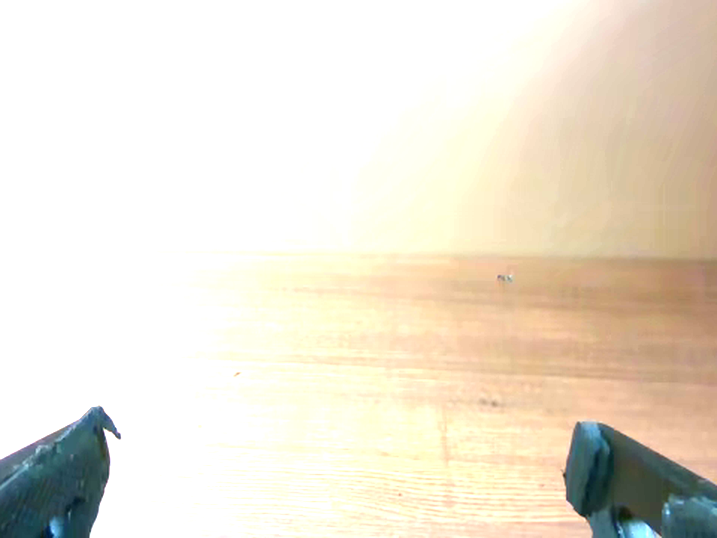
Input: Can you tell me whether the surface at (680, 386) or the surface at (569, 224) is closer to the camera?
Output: The surface at (680, 386)
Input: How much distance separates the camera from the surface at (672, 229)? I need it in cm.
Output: 62.6 centimetres
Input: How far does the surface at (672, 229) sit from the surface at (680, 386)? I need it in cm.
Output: 29.6 centimetres
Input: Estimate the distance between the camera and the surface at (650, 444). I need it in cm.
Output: 34.8 centimetres
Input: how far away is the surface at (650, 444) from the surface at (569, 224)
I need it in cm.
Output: 33.7 centimetres
